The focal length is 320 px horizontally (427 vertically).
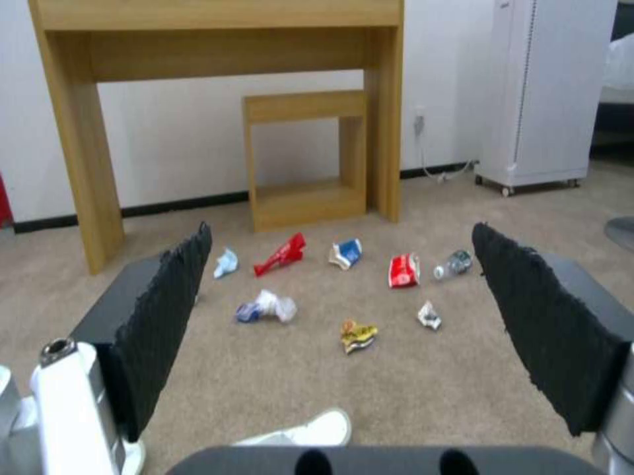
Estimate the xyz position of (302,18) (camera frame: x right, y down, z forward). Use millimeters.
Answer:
(-66, -654, 1271)

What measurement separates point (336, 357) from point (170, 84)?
5.009ft

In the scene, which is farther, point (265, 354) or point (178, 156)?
point (178, 156)

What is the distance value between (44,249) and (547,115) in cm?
259.8

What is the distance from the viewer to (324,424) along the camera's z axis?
0.62m

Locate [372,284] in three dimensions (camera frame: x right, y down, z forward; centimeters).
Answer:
(18.9, 12.9, 109.8)

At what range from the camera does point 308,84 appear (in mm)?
1934

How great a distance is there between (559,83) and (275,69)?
1.50 meters

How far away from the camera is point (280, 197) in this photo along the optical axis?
1.68 metres

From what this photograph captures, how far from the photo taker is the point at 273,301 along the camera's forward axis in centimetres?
93.6

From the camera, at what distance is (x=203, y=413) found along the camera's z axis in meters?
0.69

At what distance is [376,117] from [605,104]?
195.9 cm

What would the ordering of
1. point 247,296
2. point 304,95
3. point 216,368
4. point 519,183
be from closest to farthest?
point 216,368 → point 247,296 → point 304,95 → point 519,183

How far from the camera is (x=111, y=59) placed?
140.6cm

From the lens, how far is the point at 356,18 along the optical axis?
1.32m

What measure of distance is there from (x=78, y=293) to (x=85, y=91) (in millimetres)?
633

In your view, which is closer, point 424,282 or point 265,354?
point 265,354

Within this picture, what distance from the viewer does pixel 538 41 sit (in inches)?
62.46

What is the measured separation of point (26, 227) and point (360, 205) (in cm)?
178.5

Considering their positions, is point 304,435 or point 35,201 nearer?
point 304,435

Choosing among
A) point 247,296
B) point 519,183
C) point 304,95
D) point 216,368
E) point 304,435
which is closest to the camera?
point 304,435

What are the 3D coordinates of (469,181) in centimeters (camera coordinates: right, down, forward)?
(100.2, -26.6, 209.6)

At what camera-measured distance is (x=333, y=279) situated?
3.727ft
